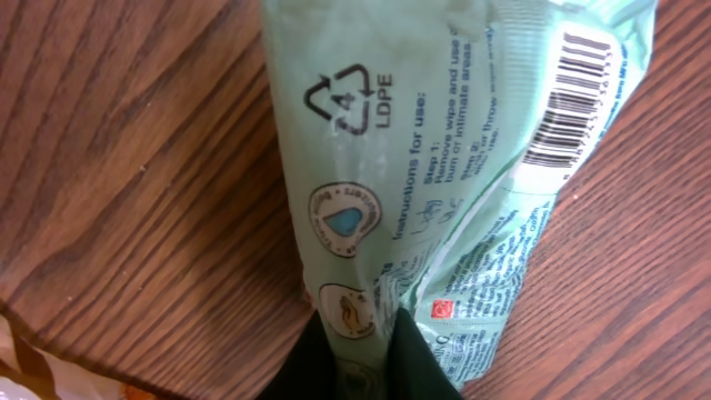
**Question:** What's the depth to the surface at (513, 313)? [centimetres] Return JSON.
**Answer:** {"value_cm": 12.5}

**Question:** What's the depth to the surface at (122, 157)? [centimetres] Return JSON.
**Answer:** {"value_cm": 10.6}

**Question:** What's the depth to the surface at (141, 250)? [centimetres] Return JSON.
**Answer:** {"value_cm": 11.7}

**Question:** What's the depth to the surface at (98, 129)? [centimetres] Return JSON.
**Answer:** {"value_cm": 10.3}

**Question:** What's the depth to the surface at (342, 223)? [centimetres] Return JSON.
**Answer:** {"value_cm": 6.7}

